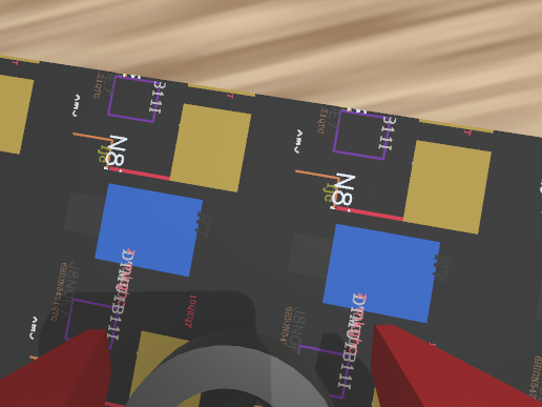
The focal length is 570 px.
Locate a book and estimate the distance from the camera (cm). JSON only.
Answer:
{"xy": [249, 243], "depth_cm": 14.3}

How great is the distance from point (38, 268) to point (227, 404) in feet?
0.194

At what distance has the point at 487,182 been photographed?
0.141m

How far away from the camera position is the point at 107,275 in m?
0.143

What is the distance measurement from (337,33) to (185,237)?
68 mm

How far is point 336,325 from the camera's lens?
5.54 inches

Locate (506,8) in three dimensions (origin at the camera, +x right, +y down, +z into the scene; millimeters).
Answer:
(61, -51, 153)

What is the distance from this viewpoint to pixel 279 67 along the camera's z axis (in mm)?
155

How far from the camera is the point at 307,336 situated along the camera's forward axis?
14.1 centimetres

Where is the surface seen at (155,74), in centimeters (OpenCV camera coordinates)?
(-3.2, -3.6, 15.6)

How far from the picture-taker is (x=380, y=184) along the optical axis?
0.142 metres

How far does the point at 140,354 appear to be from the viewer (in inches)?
5.59

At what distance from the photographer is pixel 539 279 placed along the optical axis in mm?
140
